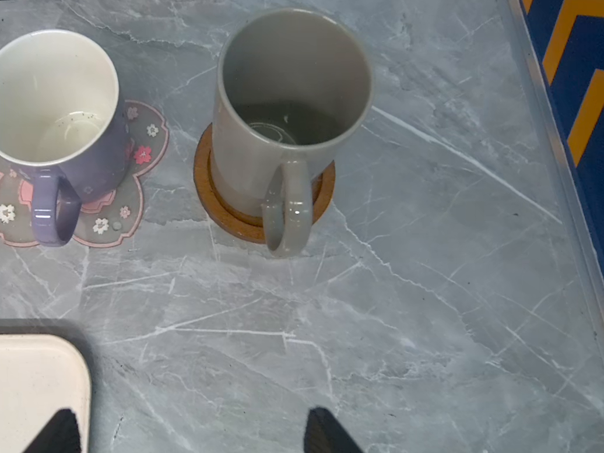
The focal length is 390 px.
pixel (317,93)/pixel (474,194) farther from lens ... Pixel (474,194)
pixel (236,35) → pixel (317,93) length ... 74 mm
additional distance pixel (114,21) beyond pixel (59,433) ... 240 mm
